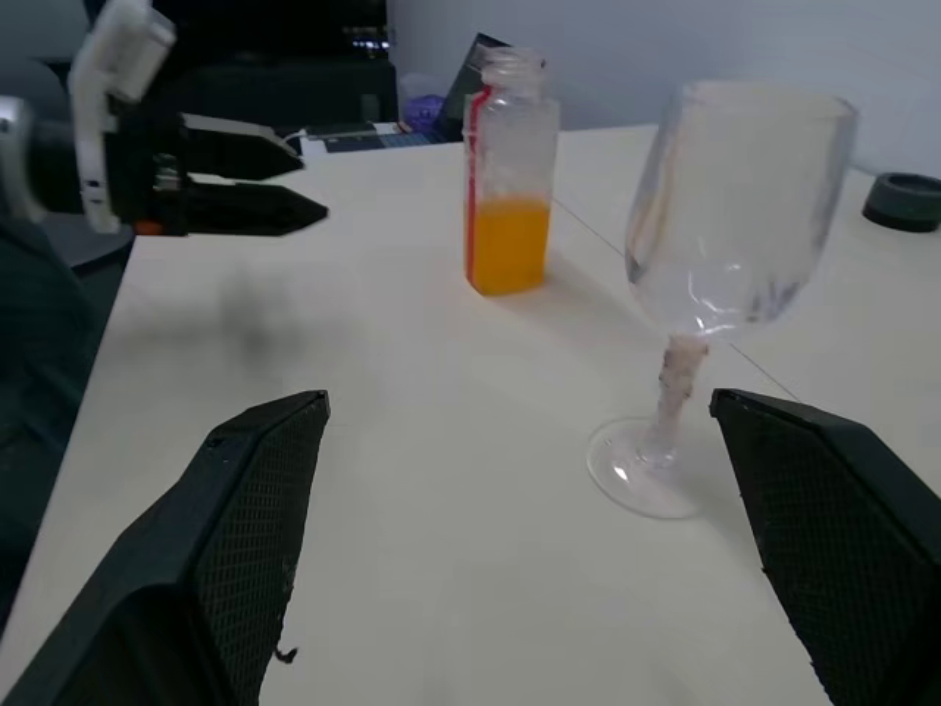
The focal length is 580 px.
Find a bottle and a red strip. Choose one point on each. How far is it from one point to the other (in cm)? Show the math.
Bottle: at (510, 121), depth ≈ 37.3 cm
Red strip: at (481, 99), depth ≈ 36.8 cm
Gap in the image plane ≈ 2.3 cm
Depth gap = 37.3 - 36.8 = 0.5 cm
Distance = √(gap in the image plane² + depth gap²) = √(2.3² + 0.5²) = 2.4 cm
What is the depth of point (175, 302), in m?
0.404
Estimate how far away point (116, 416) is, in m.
0.310
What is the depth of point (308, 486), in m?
0.093
